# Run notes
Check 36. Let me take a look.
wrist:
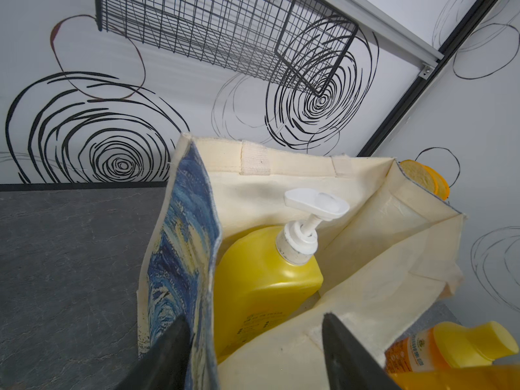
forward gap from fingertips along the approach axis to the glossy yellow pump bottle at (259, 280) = 3.3 in
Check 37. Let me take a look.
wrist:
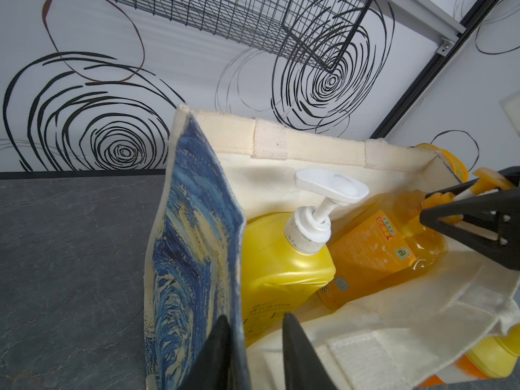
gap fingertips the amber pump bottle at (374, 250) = 9.1 in
